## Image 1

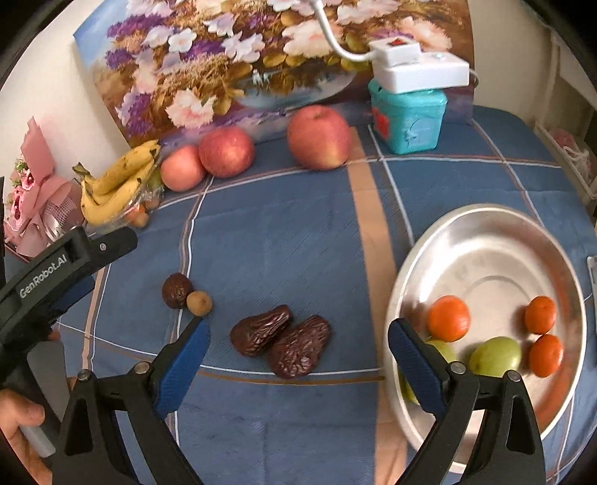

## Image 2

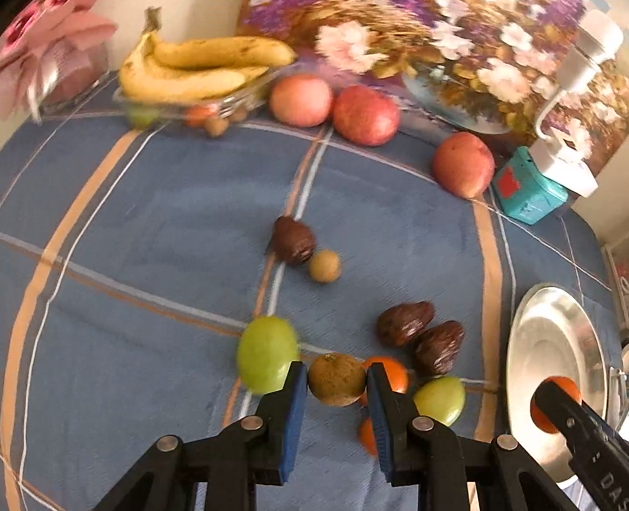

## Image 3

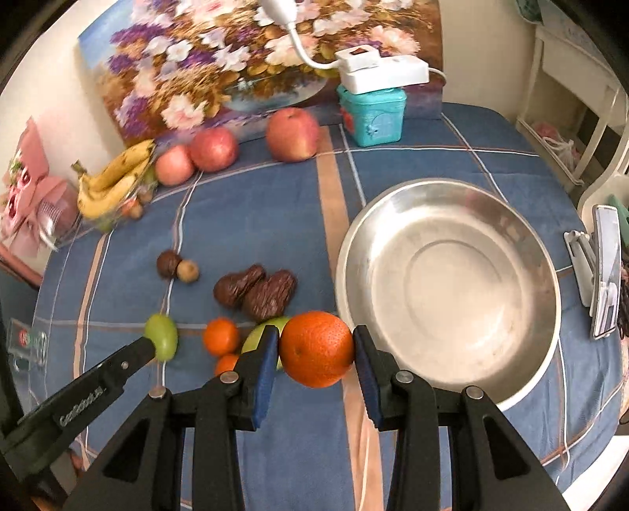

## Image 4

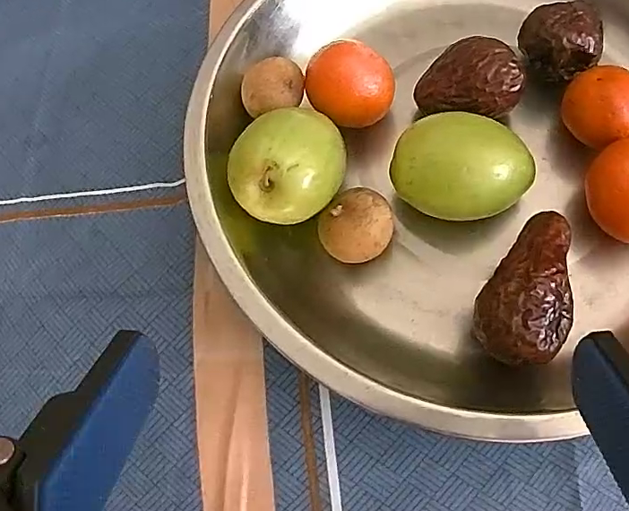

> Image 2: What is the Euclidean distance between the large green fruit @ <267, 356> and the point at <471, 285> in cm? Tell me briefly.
20.4 cm
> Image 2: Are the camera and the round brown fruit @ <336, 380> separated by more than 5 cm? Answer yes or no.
Yes.
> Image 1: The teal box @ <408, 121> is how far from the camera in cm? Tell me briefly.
Close to 20.0 cm.
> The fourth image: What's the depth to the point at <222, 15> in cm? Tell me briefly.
24.8 cm, roughly.
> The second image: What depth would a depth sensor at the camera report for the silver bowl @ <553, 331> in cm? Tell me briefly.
Maybe 24.4 cm.
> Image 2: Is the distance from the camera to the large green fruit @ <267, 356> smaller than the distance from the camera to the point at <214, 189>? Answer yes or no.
Yes.
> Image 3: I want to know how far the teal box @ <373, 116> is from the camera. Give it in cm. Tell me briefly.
Its depth is about 26.2 cm.
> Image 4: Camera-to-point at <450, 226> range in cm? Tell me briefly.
I'd estimate 20.2 cm.
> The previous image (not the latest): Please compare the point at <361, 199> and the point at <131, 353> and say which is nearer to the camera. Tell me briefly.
The point at <131, 353> is in front.
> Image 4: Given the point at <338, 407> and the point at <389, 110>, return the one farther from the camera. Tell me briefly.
The point at <389, 110> is the farther one.
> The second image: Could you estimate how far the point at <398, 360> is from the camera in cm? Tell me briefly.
Roughly 19.9 cm.
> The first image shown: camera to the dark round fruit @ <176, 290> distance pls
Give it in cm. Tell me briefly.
About 20.6 cm from the camera.
